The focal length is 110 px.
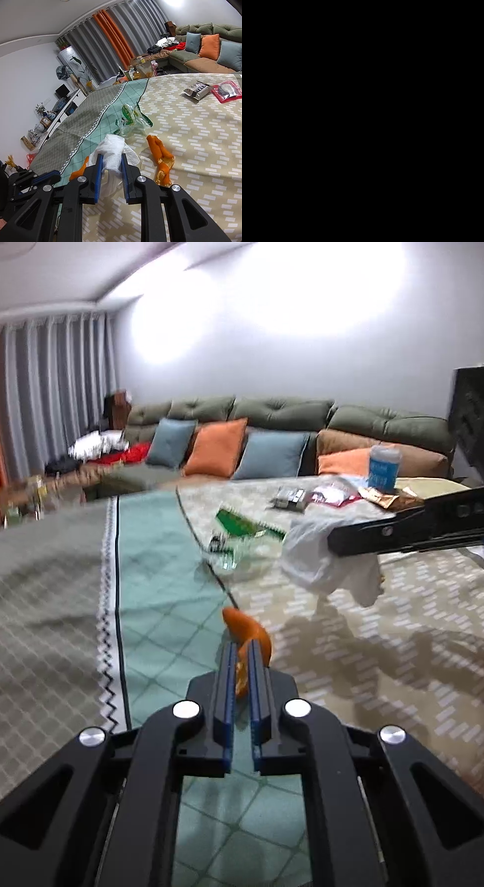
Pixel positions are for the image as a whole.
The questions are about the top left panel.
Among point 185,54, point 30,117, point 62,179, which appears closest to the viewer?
point 62,179

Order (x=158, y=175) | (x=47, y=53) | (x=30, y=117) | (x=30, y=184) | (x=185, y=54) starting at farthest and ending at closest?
1. (x=47, y=53)
2. (x=30, y=117)
3. (x=185, y=54)
4. (x=30, y=184)
5. (x=158, y=175)

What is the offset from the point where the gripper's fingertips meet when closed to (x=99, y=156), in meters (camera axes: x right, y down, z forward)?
(-0.010, -0.010, -0.019)

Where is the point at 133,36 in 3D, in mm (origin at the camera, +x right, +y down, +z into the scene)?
(440, -2562, 2735)

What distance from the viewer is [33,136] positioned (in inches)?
59.39

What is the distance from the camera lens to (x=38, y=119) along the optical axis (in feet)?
5.977

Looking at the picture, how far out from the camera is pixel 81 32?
2637 mm

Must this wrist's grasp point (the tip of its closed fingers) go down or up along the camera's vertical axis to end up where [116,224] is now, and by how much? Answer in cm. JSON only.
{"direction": "down", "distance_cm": 8.2}

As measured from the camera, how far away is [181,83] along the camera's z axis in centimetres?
25.1

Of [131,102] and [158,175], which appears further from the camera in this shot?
[131,102]

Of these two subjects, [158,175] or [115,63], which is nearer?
[158,175]

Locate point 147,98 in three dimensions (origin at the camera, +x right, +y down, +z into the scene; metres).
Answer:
(0.065, -0.055, 0.275)

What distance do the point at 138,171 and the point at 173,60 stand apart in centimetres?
220.3

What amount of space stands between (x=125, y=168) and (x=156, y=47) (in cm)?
289.5

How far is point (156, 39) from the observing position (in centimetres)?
269.9

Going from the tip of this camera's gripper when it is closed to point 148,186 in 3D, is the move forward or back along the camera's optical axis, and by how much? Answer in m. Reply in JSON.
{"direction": "back", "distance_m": 0.061}

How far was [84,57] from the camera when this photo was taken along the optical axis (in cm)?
316.7

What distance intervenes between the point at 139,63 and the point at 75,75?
86.16 inches

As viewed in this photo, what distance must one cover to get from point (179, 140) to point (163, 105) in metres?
0.095

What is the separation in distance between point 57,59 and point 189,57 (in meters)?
3.421

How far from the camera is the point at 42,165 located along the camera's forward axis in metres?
0.265

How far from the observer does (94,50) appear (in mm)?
3064

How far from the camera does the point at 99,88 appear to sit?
3390 mm

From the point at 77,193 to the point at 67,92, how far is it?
10.123 feet

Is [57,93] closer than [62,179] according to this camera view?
No

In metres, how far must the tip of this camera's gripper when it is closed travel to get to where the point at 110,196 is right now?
0.059

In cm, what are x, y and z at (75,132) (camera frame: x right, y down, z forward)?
(-13.0, 3.3, 30.5)
